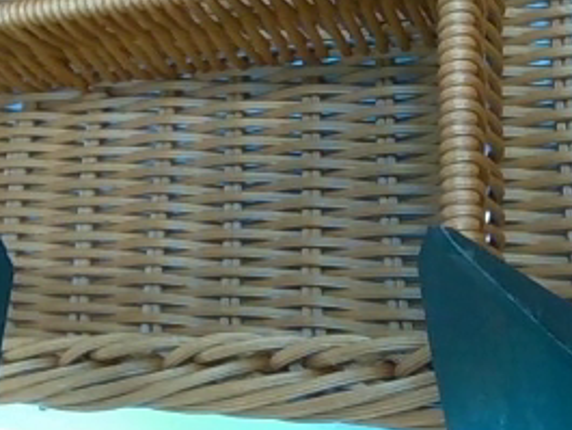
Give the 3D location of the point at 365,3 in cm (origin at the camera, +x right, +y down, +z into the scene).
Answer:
(2.0, -5.4, 21.5)

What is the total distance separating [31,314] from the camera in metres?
0.270

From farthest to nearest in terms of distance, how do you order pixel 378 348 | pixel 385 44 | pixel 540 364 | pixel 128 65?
pixel 128 65 > pixel 385 44 > pixel 378 348 > pixel 540 364

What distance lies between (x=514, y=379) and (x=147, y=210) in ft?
0.578

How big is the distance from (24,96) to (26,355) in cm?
11.6

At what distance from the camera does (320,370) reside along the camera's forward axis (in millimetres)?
180

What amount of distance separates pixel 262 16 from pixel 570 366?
0.514 feet

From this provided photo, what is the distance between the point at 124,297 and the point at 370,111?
9.3 centimetres

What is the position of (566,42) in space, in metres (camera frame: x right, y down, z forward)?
(0.075, -0.046, 0.227)

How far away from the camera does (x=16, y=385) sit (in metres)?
0.201

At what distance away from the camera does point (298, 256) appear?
0.797 ft

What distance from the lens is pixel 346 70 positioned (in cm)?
25.0

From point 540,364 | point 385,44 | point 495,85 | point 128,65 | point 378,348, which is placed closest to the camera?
point 540,364

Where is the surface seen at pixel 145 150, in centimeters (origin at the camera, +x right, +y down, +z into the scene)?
(-4.5, -2.1, 26.8)

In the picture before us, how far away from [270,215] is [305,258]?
0.056ft

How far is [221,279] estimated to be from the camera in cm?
25.0

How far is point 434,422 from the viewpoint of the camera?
166mm

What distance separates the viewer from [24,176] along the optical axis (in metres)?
0.283

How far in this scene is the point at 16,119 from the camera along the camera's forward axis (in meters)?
0.290

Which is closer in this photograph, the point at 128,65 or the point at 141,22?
the point at 141,22

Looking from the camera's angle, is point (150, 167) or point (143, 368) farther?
point (150, 167)

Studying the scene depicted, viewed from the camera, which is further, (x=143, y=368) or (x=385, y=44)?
(x=385, y=44)
